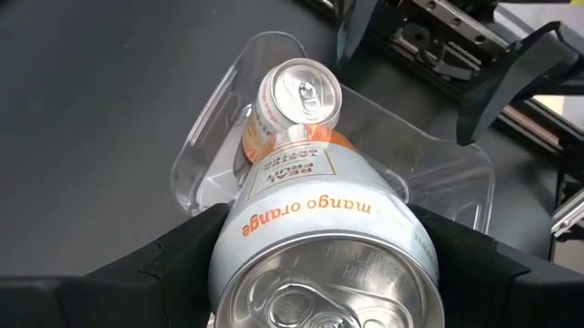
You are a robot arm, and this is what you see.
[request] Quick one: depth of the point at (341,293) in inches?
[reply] Roughly 2.9 inches.
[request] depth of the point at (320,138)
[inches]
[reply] Roughly 4.4 inches.
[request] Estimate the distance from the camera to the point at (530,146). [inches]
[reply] Roughly 17.6 inches.
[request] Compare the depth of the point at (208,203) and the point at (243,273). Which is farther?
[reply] The point at (208,203).
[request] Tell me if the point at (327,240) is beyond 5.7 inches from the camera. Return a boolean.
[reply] False
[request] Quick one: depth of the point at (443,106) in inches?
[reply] Roughly 16.7 inches.
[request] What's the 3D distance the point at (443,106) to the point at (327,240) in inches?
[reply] Roughly 16.8 inches.
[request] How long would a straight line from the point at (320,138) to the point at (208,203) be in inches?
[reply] Roughly 8.7 inches.
